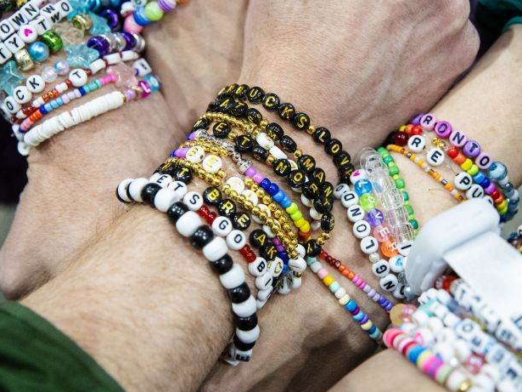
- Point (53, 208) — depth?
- About 34.3 centimetres
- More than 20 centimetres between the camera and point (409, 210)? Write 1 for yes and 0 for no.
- 1
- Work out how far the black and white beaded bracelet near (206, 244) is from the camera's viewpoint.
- About 29.0 centimetres
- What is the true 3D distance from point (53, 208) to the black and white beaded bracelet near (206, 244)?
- About 8.0 centimetres
